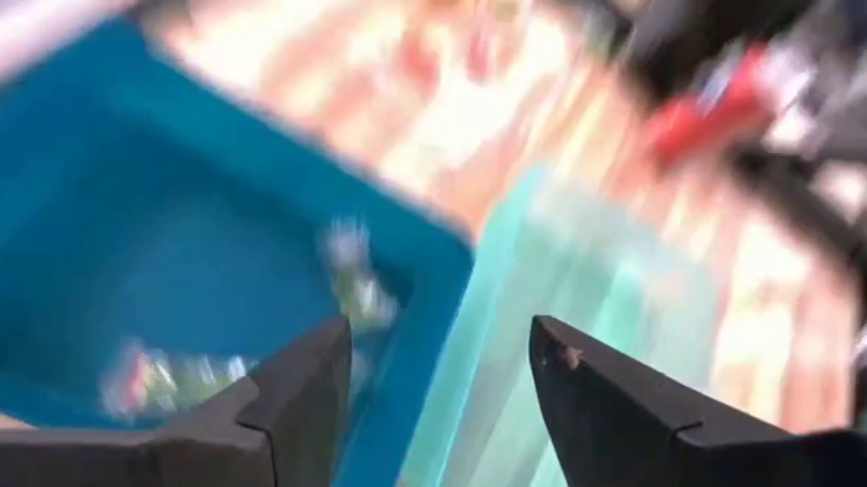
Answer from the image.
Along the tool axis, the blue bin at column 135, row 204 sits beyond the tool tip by 0.185 meters.
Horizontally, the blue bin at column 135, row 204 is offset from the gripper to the left.
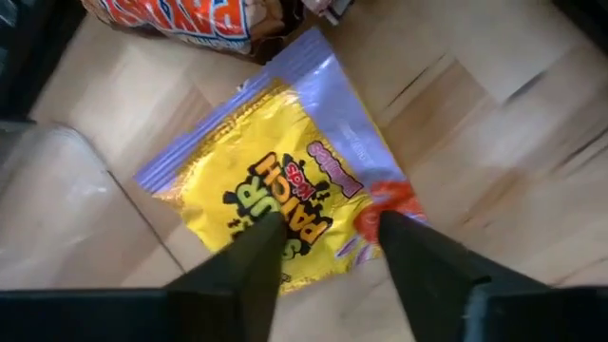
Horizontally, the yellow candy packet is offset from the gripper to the left.
